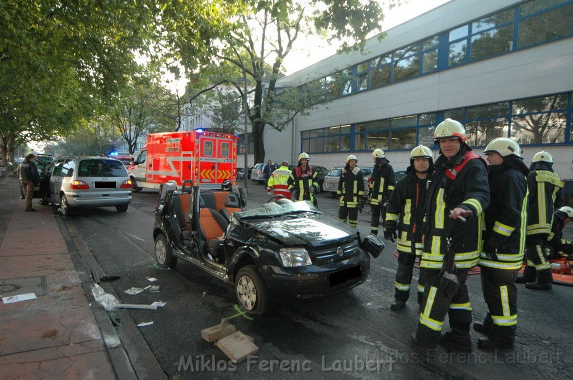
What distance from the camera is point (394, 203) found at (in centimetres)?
408

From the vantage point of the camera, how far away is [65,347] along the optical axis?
2.92 meters

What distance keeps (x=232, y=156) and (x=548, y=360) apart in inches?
485

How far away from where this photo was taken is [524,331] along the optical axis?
3318 mm

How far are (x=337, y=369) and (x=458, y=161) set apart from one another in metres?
1.98

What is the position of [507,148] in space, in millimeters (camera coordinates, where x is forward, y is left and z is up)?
(2992, -1943, 362)

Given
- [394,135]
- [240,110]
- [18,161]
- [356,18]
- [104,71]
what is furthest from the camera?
[18,161]

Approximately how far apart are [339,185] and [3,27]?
793cm

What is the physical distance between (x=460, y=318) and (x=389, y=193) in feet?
13.6

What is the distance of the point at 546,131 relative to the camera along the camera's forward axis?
520 inches

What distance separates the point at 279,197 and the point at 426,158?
2.10 meters

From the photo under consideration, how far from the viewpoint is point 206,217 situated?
504 cm

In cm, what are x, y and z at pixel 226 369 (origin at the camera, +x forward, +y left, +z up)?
(273, 48, -144)

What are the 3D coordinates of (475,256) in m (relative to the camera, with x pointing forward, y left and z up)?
(2.82, -1.56, -0.55)

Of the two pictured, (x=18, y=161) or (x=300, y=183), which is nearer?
(x=300, y=183)

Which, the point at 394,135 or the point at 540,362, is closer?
the point at 540,362

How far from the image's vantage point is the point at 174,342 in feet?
10.2

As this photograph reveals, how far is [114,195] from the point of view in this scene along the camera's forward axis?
10016 millimetres

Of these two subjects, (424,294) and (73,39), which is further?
(73,39)

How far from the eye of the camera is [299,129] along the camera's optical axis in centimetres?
2802

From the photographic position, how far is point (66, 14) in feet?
24.5

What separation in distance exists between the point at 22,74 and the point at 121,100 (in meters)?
3.58

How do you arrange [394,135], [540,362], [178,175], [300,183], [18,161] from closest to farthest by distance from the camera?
[540,362]
[300,183]
[178,175]
[394,135]
[18,161]
